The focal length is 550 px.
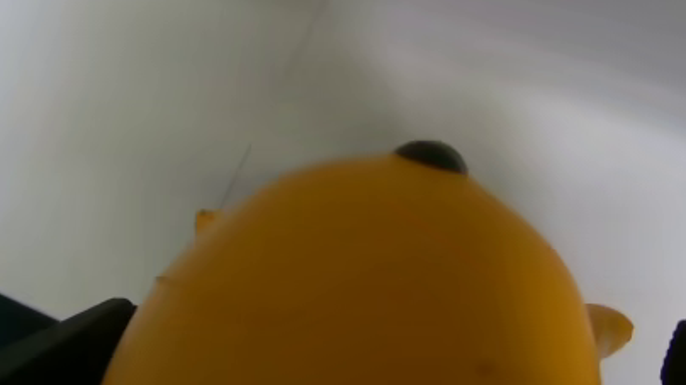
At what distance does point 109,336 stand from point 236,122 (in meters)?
0.120

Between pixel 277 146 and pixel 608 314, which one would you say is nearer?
pixel 608 314

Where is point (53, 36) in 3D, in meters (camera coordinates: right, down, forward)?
(-0.115, -0.062, 0.223)

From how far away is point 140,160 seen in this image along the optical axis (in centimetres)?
20.1

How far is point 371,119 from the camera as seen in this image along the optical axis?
19.6cm

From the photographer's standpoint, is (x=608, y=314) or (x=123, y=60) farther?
(x=123, y=60)

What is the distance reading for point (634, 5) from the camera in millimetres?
198

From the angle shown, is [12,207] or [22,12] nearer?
[12,207]

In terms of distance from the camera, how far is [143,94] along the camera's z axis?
0.689 feet

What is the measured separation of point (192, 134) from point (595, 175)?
0.465 ft

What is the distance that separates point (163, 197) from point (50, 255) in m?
0.042

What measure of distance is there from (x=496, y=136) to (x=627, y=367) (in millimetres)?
83

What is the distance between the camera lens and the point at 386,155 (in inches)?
7.25

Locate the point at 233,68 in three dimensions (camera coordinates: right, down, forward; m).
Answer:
(-0.041, -0.047, 0.209)

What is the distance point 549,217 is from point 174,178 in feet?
0.425

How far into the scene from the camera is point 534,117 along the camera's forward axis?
18.9 cm

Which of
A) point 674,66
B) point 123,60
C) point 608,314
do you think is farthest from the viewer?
point 123,60

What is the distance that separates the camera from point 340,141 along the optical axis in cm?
19.5

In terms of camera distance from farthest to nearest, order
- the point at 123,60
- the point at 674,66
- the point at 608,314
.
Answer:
1. the point at 123,60
2. the point at 674,66
3. the point at 608,314

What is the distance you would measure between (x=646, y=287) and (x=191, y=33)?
186 mm

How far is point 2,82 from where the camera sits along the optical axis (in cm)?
21.9

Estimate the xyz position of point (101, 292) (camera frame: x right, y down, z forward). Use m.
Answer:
(-0.079, 0.033, 0.187)

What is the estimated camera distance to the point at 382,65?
0.203 meters
